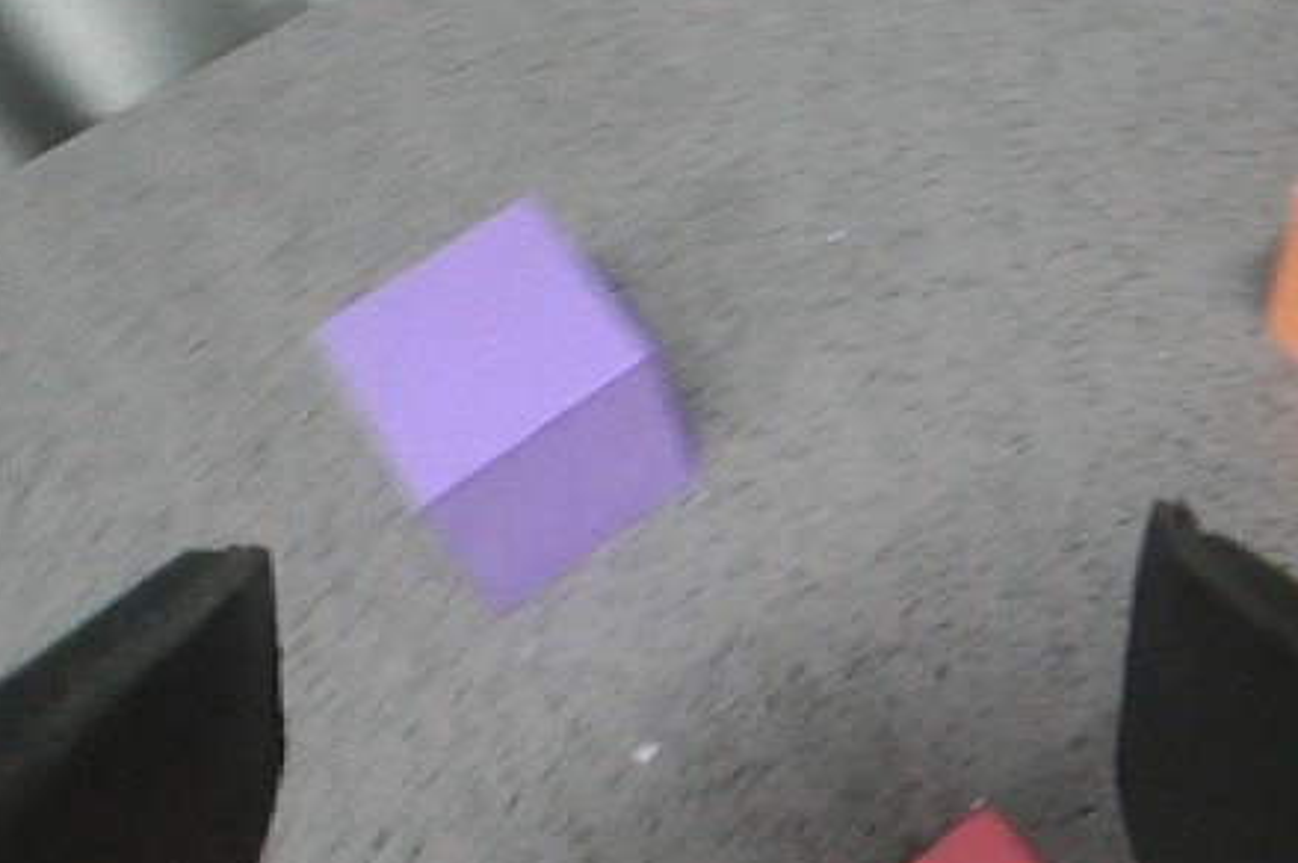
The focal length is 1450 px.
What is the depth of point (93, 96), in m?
0.51
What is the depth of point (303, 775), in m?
0.35
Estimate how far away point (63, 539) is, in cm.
40.2
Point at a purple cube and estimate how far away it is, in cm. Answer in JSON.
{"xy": [512, 391], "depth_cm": 32.6}
